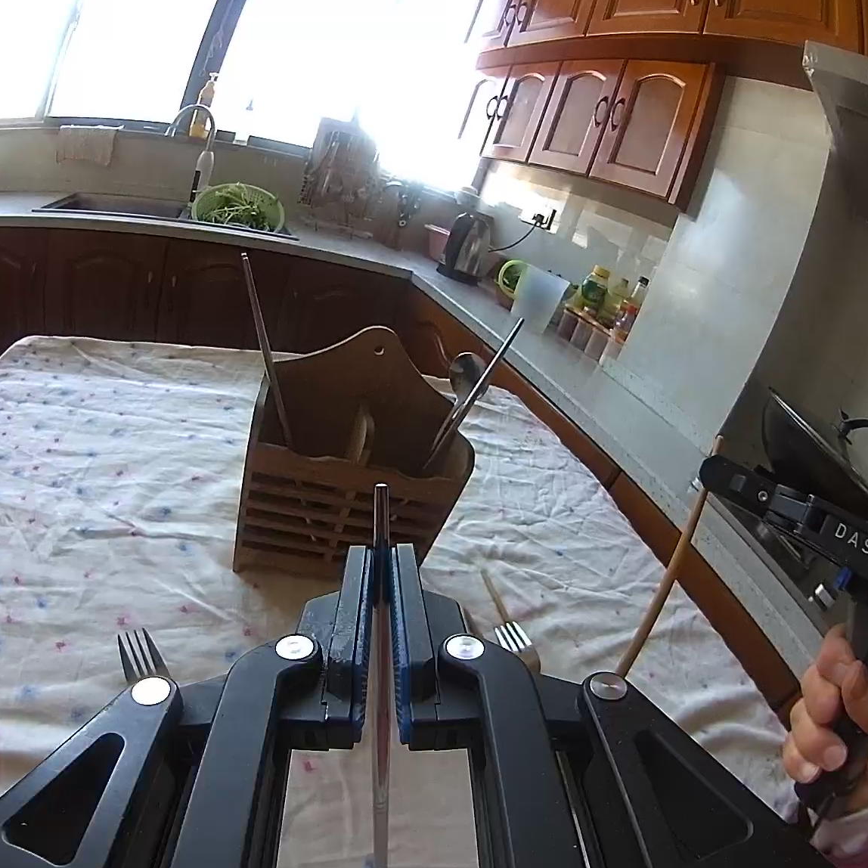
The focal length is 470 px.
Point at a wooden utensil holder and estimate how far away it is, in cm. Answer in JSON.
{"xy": [307, 501], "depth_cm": 30.9}
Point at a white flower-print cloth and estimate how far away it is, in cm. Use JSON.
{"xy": [80, 515], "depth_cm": 31.8}
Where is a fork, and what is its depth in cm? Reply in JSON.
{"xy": [509, 634], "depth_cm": 35.6}
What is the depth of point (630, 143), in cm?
89.1
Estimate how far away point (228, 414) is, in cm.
50.2
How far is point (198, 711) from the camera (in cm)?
6.2
